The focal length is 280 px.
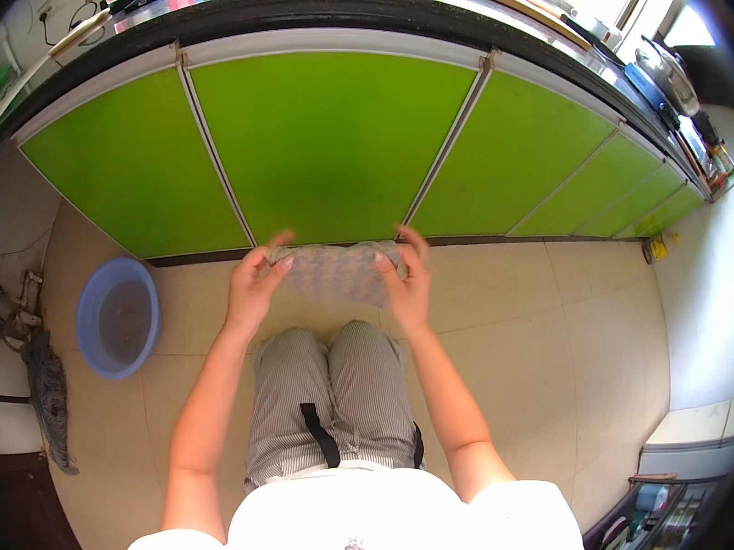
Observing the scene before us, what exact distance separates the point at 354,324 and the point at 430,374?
1.248 feet

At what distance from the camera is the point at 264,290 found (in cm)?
33.4

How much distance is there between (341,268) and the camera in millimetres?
387

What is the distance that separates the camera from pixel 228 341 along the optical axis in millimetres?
308

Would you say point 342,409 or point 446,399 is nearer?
point 446,399

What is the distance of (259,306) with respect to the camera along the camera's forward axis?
327mm

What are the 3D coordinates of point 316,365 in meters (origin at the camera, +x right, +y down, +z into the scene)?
(-0.116, 0.211, 0.628)

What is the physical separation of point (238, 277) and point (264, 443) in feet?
1.173

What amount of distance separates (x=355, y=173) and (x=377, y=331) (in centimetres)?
41.9

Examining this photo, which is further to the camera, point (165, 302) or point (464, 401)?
point (165, 302)

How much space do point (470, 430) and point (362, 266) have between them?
11.43 inches

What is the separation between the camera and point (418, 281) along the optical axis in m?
0.365

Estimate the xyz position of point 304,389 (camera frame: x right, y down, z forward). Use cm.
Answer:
(-13.3, 25.1, 57.0)

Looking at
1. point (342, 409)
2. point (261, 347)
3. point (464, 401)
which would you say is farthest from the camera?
point (261, 347)

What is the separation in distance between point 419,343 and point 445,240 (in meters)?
0.457

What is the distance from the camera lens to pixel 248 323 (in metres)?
0.317

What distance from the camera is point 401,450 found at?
49.0 centimetres

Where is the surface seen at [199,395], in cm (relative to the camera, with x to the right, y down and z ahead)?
(-20.7, 15.2, 28.3)

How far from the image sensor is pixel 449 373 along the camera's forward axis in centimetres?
36.9

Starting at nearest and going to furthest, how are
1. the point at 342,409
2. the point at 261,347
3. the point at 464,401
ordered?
the point at 464,401, the point at 342,409, the point at 261,347

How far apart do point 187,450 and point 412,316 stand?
13.62 inches

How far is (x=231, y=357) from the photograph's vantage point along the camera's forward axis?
1.007ft
